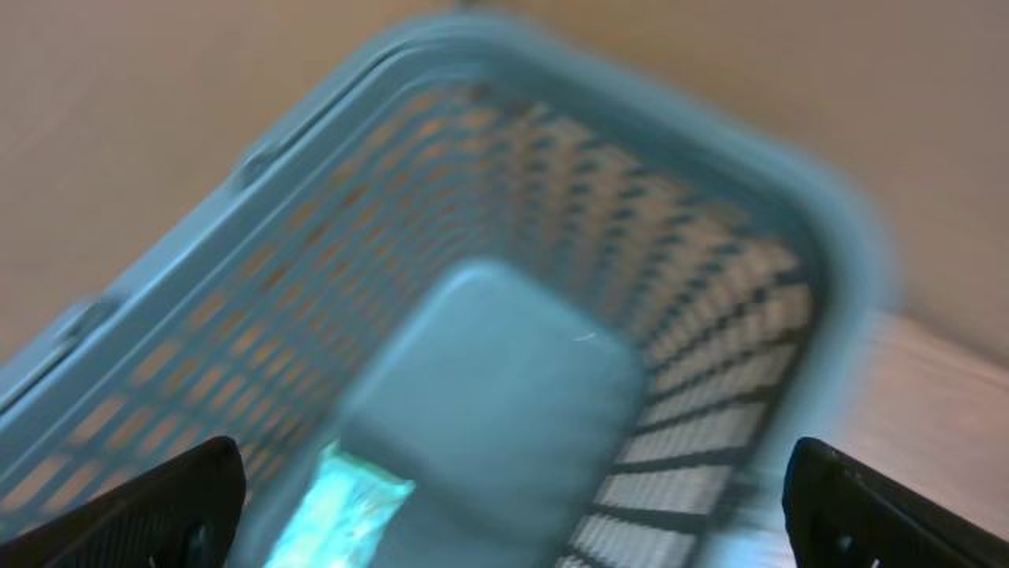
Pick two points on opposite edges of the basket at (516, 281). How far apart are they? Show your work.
Real span ≈ 35.8 cm
Edge pixels: (111, 288), (887, 293)
Span in the image = √((887 − 111)² + (293 − 288)²) = 776 px
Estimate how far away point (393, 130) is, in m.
0.319
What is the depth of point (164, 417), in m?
0.291
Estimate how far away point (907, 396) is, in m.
0.492
